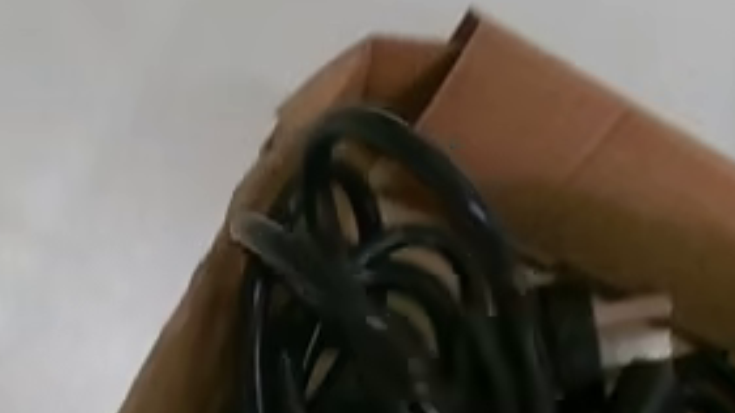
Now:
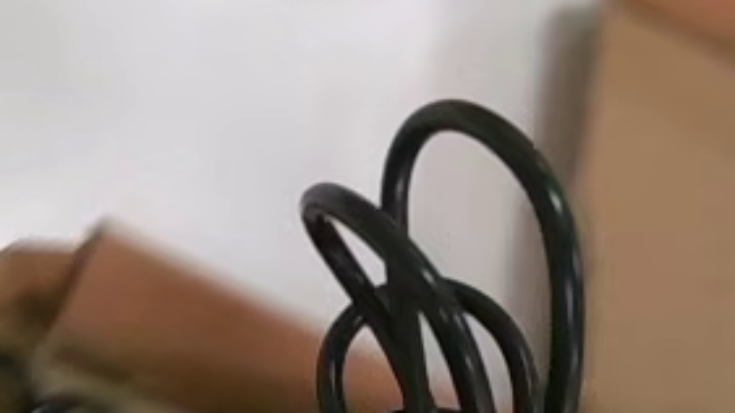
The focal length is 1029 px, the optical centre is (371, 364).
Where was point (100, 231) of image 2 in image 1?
[472, 19]
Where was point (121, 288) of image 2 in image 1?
[496, 86]
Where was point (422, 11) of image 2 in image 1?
out of view
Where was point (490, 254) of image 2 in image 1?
out of view
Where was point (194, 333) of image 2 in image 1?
[572, 154]
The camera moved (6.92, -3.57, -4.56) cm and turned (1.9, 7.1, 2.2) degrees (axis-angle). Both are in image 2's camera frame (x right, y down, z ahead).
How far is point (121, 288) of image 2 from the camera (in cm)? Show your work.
Same point in image 1: (496, 86)
Lens distortion: small
Without the rotation = (496, 86) rotated by (-1.9, -7.1, -2.2) degrees = (357, 122)
Disparity in x = 357 - 121 = 236 px
Pixels from centre = 357 - 371 = -14 px
Depth = (focal length * move right - pixels from centre * move ahead) / disparity = (1029 * 6.92 - (-14) * (-4.56)) / 236 = (7120.68 - 63.84) / 236 = 7056.84 / 236 = 29.9 cm
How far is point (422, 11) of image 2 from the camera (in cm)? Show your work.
Same point in image 1: out of view, so can't triangulate
Depth by eye: about 43.6 cm
